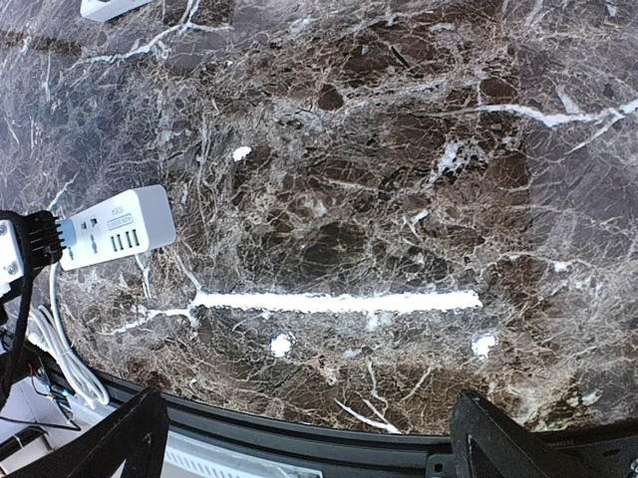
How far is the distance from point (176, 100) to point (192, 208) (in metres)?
0.085

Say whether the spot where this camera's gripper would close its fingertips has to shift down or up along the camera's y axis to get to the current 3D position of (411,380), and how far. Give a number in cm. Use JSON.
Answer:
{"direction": "down", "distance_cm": 4.5}

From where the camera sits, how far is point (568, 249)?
0.526 ft

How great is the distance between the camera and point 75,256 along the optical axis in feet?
0.905

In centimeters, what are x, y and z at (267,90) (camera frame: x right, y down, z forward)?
(-2.7, -9.7, 20.6)

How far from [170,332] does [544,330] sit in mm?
298

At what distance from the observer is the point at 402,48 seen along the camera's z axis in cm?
17.1

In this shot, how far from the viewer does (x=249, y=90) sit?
210 mm

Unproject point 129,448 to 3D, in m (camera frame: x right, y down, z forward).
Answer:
(-0.046, 0.054, 0.068)

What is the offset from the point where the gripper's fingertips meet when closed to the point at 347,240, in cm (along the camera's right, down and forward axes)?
(2.3, -5.1, 11.6)

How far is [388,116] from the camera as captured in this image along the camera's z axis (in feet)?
0.604

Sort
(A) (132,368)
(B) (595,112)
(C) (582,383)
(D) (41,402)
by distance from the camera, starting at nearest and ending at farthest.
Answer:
1. (B) (595,112)
2. (C) (582,383)
3. (A) (132,368)
4. (D) (41,402)

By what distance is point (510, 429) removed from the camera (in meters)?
0.065

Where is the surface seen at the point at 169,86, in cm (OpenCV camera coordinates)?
(-10.9, -11.9, 23.2)

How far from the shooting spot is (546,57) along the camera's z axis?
14.2 cm

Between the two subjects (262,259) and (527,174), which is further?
(262,259)

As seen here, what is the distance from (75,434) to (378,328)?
65.9 centimetres

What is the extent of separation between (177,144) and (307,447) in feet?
0.894

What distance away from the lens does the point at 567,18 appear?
0.129 m

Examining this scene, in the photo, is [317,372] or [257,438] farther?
[257,438]

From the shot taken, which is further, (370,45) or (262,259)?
(262,259)

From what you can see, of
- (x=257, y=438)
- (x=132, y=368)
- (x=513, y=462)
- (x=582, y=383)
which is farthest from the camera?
(x=132, y=368)

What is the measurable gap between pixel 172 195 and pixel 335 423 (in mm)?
221

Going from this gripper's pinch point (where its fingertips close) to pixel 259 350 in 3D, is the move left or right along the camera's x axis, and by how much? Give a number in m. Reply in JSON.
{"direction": "left", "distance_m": 0.039}

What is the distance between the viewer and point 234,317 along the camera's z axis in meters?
0.255

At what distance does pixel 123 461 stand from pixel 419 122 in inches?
7.84

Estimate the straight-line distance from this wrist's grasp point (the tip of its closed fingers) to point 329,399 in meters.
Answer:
0.164
